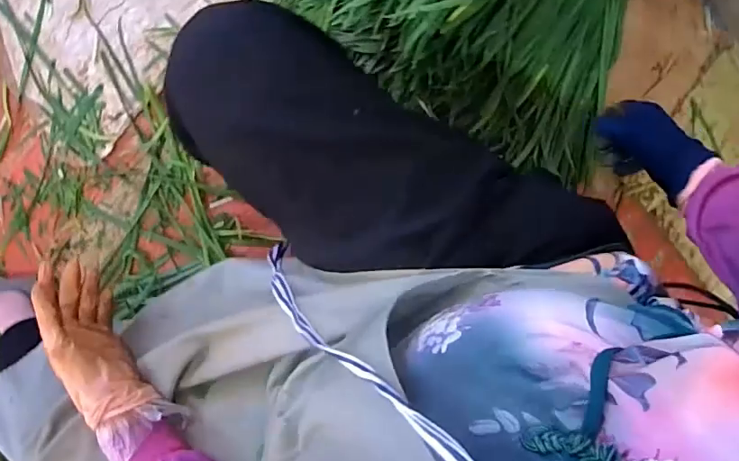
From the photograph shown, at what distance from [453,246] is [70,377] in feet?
1.05

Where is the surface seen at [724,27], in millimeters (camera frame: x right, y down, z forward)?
(601, -319, 746)

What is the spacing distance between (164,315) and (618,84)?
0.73m

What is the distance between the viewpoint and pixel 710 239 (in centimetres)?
39.9

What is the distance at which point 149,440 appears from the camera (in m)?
0.40

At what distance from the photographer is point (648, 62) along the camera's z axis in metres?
0.78

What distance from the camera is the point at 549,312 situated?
0.27m

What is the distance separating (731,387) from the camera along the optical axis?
18.1cm

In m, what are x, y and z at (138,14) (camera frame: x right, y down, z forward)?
(-0.339, -0.293, 0.699)

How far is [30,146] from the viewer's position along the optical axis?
72.4 cm

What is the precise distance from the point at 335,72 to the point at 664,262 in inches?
27.40

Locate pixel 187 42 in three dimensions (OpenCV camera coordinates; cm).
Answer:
(-12.6, -12.2, 34.6)

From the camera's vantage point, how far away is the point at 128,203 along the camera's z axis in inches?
29.53

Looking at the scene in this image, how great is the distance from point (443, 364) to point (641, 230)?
0.66 meters

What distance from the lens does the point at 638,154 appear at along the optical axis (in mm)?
500

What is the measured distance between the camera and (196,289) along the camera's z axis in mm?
531
